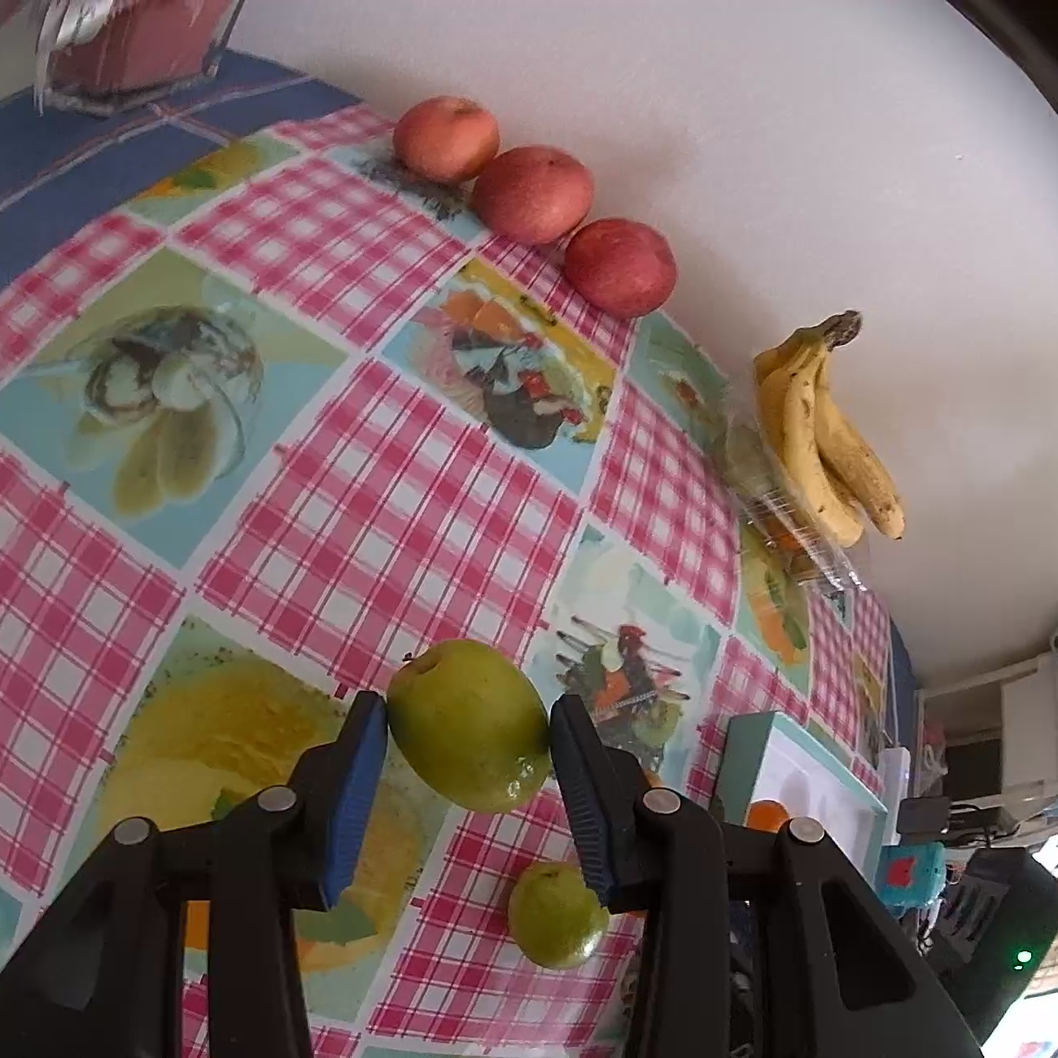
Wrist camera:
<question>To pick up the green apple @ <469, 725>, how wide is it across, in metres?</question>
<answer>Roughly 0.034 m.</answer>
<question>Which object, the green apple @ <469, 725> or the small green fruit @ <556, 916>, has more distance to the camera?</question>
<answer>That's the small green fruit.</answer>
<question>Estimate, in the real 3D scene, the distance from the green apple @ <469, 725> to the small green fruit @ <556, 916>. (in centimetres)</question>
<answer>About 10.4 cm.</answer>
